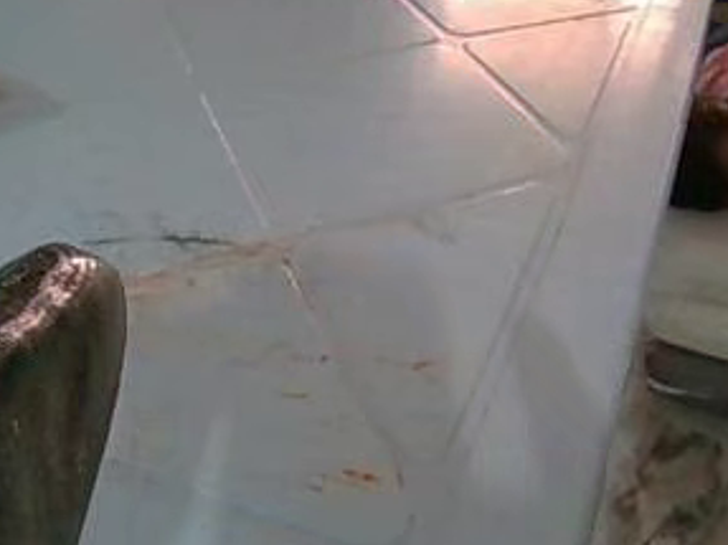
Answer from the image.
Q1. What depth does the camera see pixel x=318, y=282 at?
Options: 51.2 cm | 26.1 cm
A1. 26.1 cm

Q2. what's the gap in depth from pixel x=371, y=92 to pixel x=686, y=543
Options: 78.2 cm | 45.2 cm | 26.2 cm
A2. 78.2 cm

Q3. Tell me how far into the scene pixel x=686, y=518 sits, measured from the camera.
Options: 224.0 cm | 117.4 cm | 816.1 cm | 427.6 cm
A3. 117.4 cm

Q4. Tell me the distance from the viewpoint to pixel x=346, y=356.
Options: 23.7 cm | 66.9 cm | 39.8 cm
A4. 23.7 cm

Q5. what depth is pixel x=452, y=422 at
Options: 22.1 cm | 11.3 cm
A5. 22.1 cm

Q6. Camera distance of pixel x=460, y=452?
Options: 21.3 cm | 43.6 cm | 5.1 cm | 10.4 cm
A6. 21.3 cm

